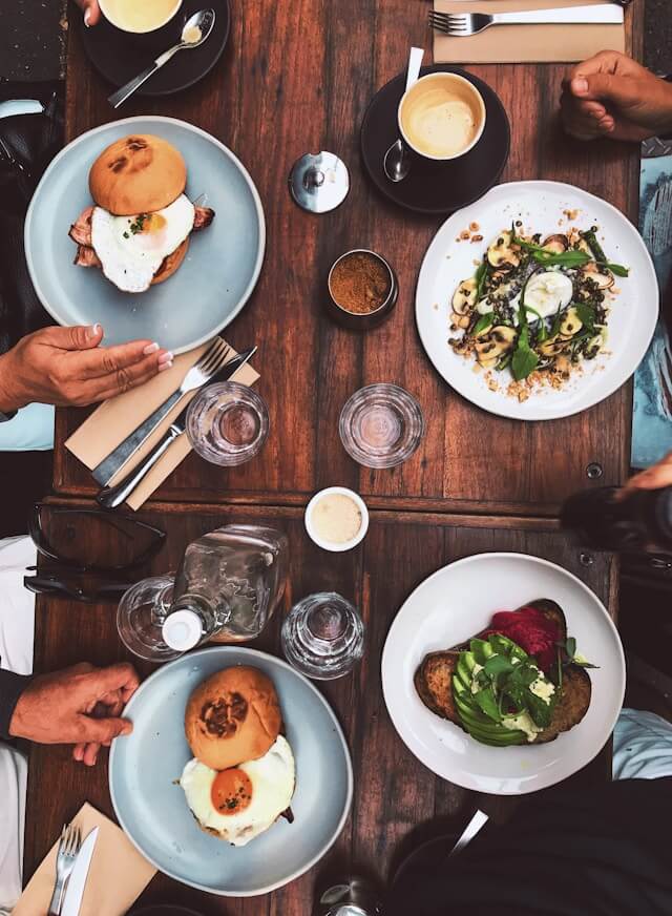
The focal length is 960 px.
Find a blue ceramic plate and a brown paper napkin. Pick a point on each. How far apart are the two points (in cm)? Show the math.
Blue ceramic plate: at (170, 755), depth ~ 101.2 cm
Brown paper napkin: at (132, 417), depth ~ 100.9 cm
Offset in the image plane ~ 35.9 cm
Depth offset = 101.2 - 100.9 = 0.3 cm
Total distance = sqrt(offset in the image plane**2 + depth offset**2) = sqrt(35.9**2 + 0.3**2) = 35.9 cm
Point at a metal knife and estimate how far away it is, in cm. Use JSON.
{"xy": [156, 452], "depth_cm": 100.0}
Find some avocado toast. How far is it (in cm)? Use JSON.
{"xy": [510, 679], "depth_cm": 93.2}
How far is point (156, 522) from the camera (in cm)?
101.3
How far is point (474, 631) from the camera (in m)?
0.99
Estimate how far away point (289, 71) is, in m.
1.01
